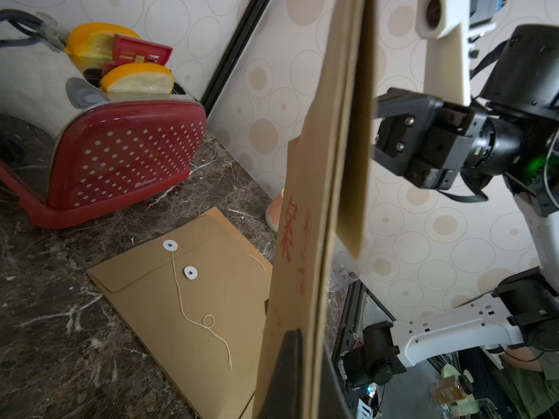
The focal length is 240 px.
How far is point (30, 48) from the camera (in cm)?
27.1
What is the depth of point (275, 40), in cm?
66.9
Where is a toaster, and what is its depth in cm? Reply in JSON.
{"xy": [84, 150], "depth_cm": 28.0}
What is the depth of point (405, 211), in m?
0.69
